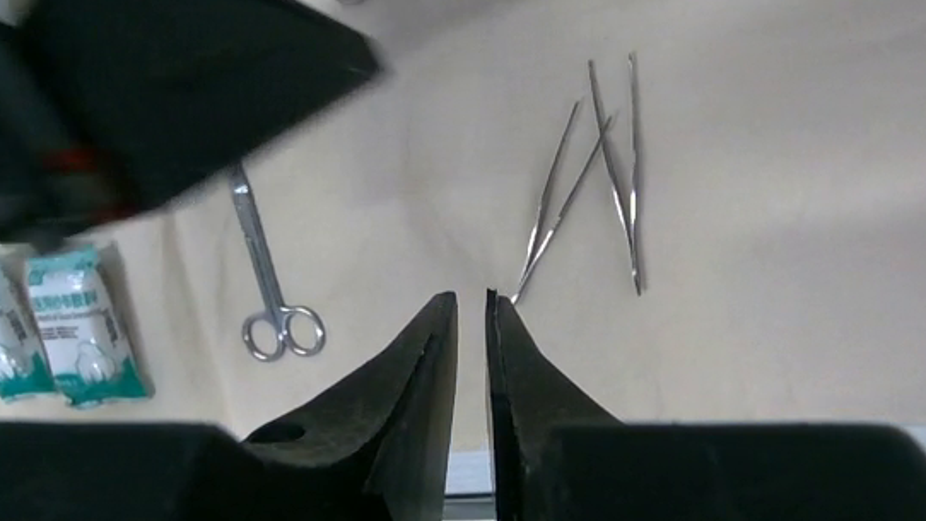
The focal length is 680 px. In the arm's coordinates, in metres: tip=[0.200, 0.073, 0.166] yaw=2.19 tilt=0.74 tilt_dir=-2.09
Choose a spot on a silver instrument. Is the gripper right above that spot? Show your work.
Silver instrument: at (277, 315)
Where the gripper would land: (614, 196)
Error right in the image ≈ -0.182 m
Error up in the image ≈ -0.076 m
Image right, in the arm's axes = (cos(yaw), sin(yaw)) = (cos(2.19), sin(2.19)) = (-0.580, 0.814)
Image up, in the arm's axes = (-sin(yaw), cos(yaw)) = (-0.814, -0.580)
Move = error right × image right + error up × image up = -0.182 × (-0.580, 0.814) + (-0.076) × (-0.814, -0.580) = (0.167, -0.104) m
New position = tip + move = (0.200, 0.073) + (0.167, -0.104) = (0.367, -0.031) m
Distance to move = √(0.167² + (-0.104)²) = 0.197 m
Lined up (within 0.02 m)? 0.197 ≥ 0.02, so no
